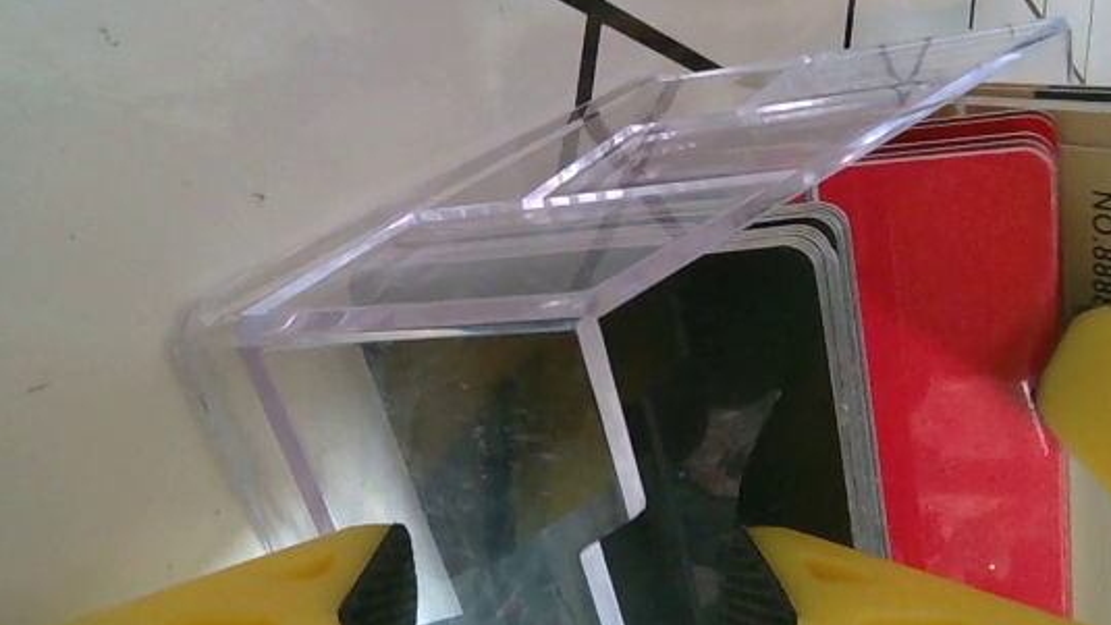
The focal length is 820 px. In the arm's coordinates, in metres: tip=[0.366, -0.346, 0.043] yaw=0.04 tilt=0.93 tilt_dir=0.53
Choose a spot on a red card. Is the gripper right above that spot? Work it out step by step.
Red card: at (958, 239)
Where the gripper would land: (571, 563)
Error right in the picture ≈ 0.040 m
Error up in the picture ≈ 0.036 m
Picture right, in the arm's axes = (cos(yaw), sin(yaw)) = (cos(0.04), sin(0.04)) = (0.999, 0.040)
Picture up, in the arm's axes = (-sin(yaw), cos(yaw)) = (-0.040, 0.999)
Move = error right × picture right + error up × picture up = 0.040 × (0.999, 0.040) + 0.036 × (-0.040, 0.999) = (0.039, 0.038) m
Target = tip + move = (0.366, -0.346) + (0.039, 0.038) = (0.405, -0.308) m
Length of the move = √(0.039² + 0.038²) = 0.054 m
Lined up (within 0.02 m)? 0.054 ≥ 0.02, so no
